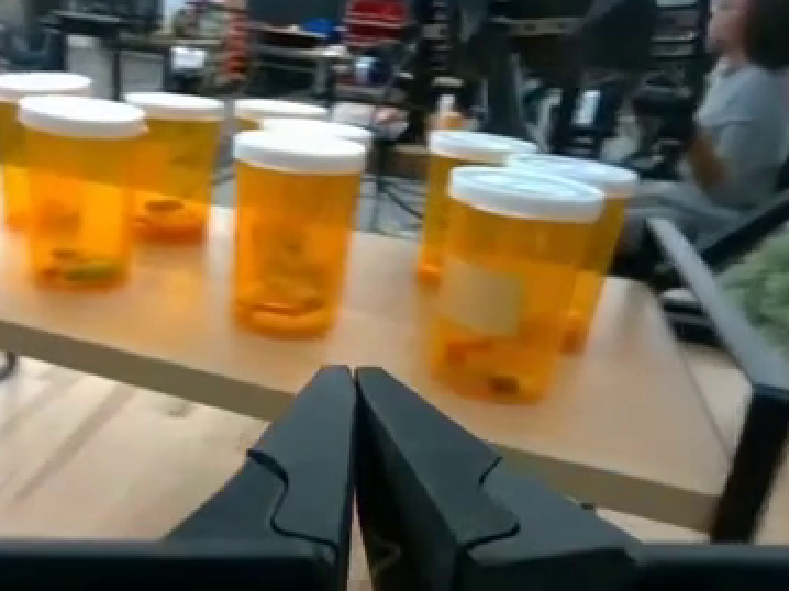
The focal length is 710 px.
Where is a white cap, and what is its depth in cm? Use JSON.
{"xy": [506, 192], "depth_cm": 19.8}
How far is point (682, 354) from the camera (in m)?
0.278
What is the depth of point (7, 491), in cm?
38.0
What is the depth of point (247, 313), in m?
0.255
